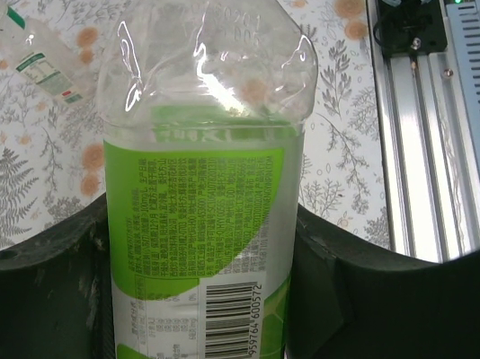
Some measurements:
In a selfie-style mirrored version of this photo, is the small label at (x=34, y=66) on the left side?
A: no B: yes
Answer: A: no
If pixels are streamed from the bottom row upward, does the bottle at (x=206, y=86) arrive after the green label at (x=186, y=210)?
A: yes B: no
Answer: A: yes
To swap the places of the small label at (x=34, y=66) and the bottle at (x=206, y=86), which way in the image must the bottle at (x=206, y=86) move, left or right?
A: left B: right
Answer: A: left
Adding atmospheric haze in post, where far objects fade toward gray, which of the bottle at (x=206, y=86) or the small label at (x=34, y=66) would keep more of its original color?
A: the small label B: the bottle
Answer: B: the bottle
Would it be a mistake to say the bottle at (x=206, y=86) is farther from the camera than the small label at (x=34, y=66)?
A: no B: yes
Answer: B: yes
